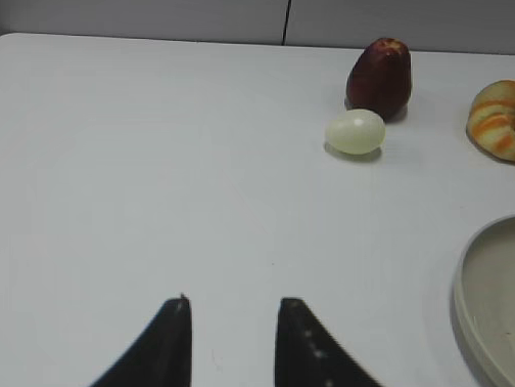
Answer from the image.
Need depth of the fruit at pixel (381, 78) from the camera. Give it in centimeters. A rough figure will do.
Roughly 50 centimeters from the viewpoint.
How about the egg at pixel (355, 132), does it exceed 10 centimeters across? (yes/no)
no
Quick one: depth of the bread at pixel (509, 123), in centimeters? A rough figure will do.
About 50 centimeters from the camera.
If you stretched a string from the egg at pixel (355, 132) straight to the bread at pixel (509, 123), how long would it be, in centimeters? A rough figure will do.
They're about 16 centimeters apart.
